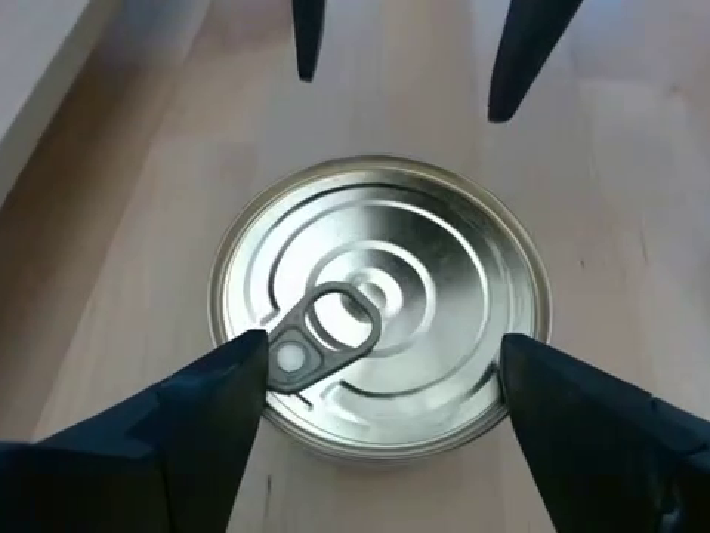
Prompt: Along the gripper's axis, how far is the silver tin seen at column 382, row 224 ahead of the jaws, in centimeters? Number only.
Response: 2.9

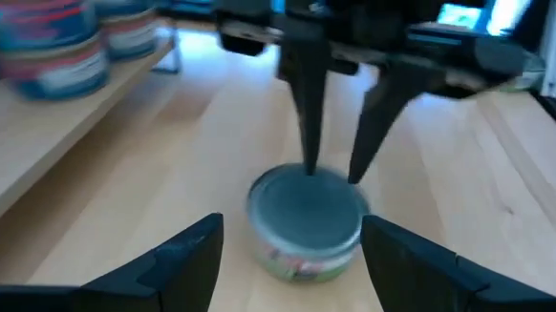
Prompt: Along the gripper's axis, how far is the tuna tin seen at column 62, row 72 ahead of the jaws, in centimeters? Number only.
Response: 14.9

